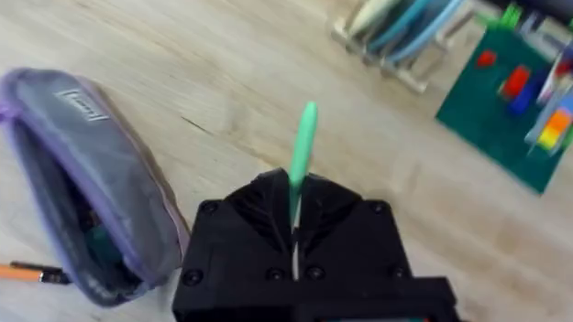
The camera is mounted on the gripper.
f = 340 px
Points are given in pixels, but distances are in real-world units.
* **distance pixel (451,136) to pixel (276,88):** 22.4 cm
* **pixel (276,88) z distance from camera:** 38.9 cm
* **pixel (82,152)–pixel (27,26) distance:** 20.9 cm
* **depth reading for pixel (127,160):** 28.3 cm
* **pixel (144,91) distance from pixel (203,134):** 8.0 cm
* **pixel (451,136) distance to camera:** 41.2 cm
